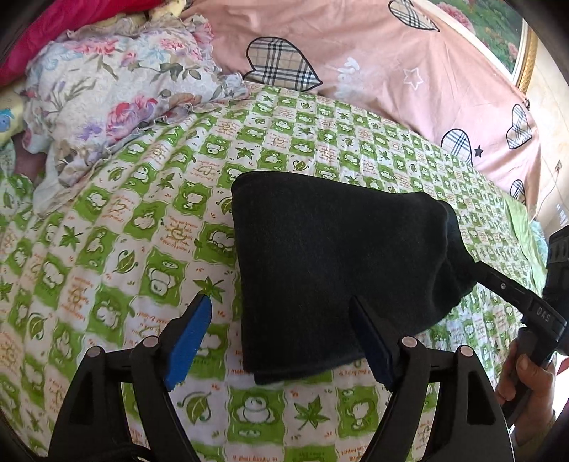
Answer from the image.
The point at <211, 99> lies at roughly 34.1 cm from the camera.
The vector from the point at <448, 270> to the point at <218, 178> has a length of 26.7 cm.
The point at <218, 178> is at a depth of 24.5 cm.
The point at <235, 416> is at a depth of 11.0 cm.
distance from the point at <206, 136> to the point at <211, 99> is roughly 13.9 cm
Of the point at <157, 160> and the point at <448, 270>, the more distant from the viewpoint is the point at <157, 160>.
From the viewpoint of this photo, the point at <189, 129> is 27.5 cm away.
